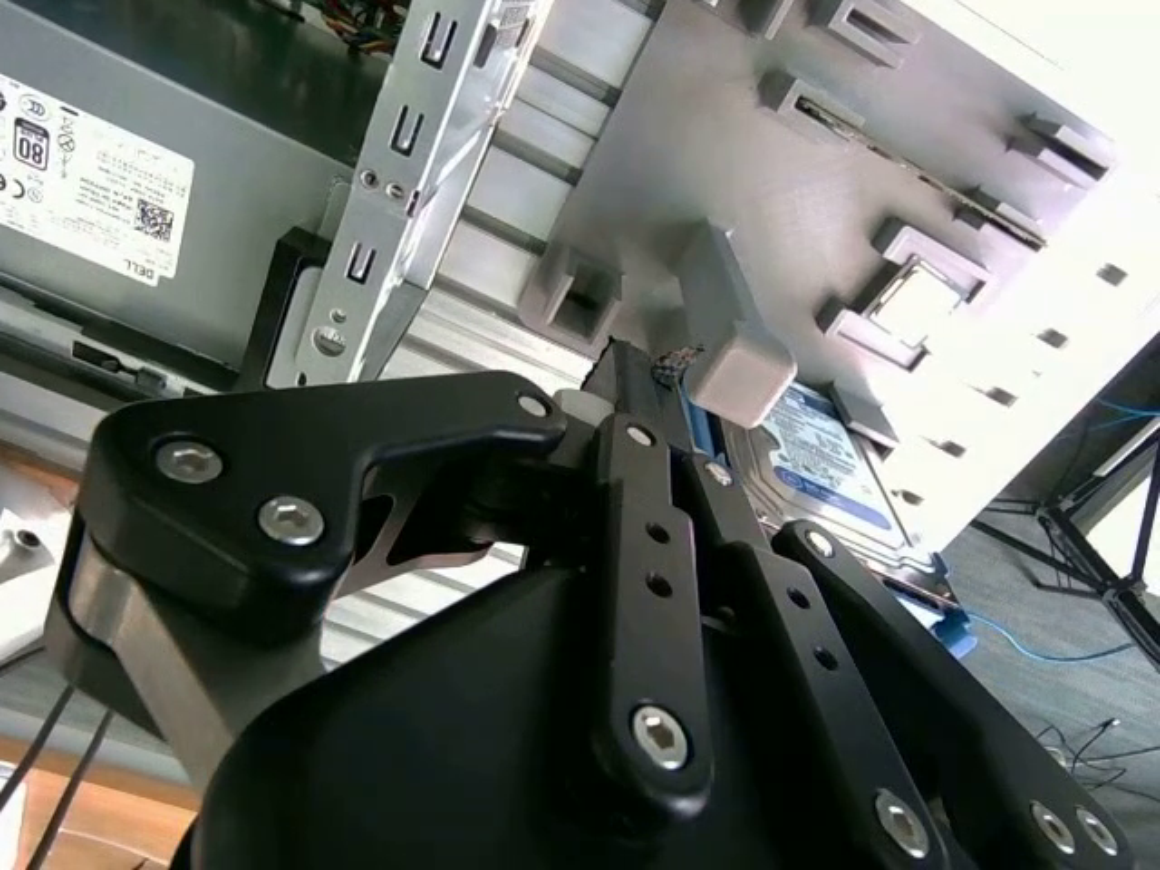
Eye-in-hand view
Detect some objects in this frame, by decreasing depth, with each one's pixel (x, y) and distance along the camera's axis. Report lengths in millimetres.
- black metal stand: [1081, 562]; 1168 mm
- grey power supply unit: [265, 113]; 198 mm

